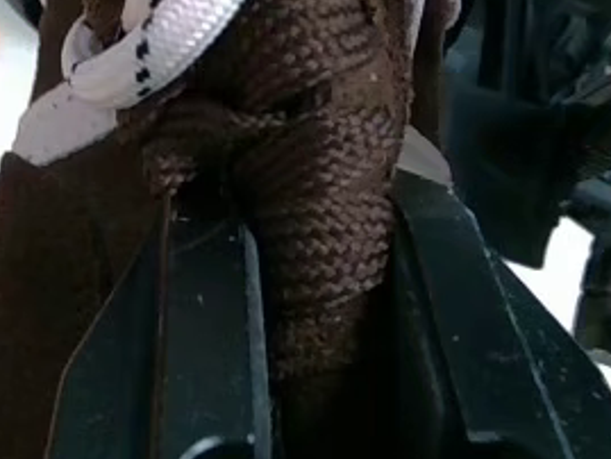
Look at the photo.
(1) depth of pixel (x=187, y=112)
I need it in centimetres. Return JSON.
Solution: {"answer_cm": 7.7}
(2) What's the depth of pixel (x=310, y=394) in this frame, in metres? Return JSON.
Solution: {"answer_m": 0.075}
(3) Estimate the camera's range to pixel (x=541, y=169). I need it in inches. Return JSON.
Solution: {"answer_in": 5.9}
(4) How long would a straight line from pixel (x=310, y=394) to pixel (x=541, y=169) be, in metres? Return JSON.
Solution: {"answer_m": 0.086}
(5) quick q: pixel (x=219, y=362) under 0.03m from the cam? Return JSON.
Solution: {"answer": false}
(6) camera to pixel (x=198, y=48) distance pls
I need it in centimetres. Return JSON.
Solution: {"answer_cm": 7.2}
